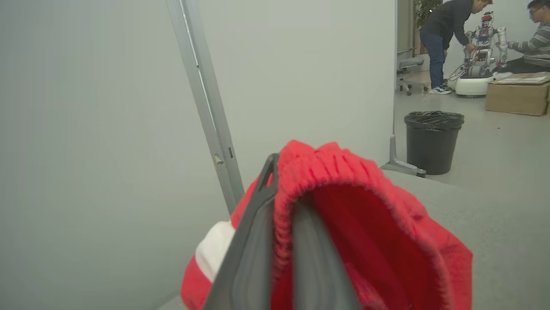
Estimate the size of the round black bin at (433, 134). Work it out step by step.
Physical span ≈ 36.4 cm
Opposite edges: (433, 111), (433, 175)
Span in pixels = 175 - 111 = 64 px
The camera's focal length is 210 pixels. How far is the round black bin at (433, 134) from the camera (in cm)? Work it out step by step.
Distance from the camera = focal length · physical span / span in pixels = 210 · 36.4 / 64 = 119.4 cm
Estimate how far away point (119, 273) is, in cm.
53.0
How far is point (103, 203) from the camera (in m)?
0.485
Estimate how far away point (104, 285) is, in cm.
51.3
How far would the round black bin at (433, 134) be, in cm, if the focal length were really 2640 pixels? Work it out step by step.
Distance from the camera = focal length · physical span / span in pixels = 2640 · 36.4 / 64 = 1501.5 cm
